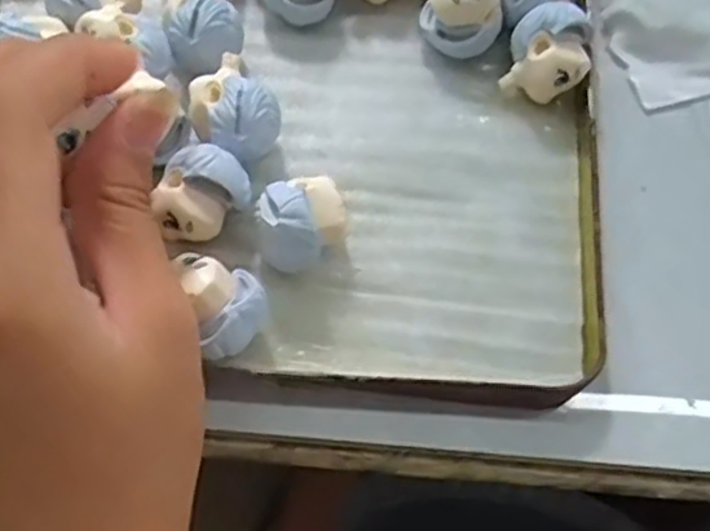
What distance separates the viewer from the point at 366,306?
0.217 meters

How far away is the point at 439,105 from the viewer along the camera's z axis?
0.811ft

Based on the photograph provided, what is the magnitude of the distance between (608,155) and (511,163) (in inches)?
1.25

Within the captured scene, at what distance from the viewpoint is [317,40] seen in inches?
10.02

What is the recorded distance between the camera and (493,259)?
227 mm

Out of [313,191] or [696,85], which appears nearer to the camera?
[313,191]

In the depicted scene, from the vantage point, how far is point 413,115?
24.3 cm

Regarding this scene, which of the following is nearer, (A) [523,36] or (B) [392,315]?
(B) [392,315]

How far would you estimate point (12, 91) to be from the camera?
0.150m

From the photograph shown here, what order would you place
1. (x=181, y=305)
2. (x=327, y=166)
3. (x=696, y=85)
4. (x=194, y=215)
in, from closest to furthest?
(x=181, y=305)
(x=194, y=215)
(x=327, y=166)
(x=696, y=85)

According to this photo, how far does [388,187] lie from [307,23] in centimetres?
6.4

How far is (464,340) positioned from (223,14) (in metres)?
0.118

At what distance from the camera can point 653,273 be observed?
0.237 metres

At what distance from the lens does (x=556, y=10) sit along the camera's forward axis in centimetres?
23.9

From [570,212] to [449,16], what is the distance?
0.068 meters

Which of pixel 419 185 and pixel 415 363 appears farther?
pixel 419 185

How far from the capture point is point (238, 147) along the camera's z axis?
0.710ft

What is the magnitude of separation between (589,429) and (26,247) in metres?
0.148

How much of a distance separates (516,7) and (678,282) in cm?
9.5

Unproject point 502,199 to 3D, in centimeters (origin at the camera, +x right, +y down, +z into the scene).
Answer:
(4.3, -1.9, 23.7)

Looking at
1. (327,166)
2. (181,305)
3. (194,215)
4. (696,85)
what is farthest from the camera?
(696,85)

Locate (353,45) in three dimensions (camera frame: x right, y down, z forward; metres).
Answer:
(-0.001, -0.070, 0.256)

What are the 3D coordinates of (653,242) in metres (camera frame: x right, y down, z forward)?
(0.087, -0.007, 0.241)
